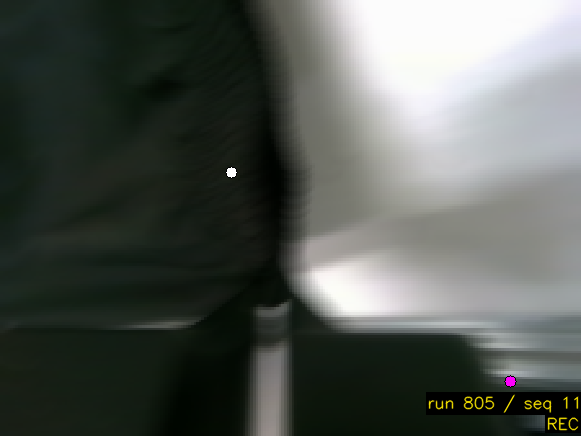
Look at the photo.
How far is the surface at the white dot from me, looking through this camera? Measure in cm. 14.4
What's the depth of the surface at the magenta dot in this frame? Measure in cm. 20.4
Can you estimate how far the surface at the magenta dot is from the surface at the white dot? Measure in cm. 19.8
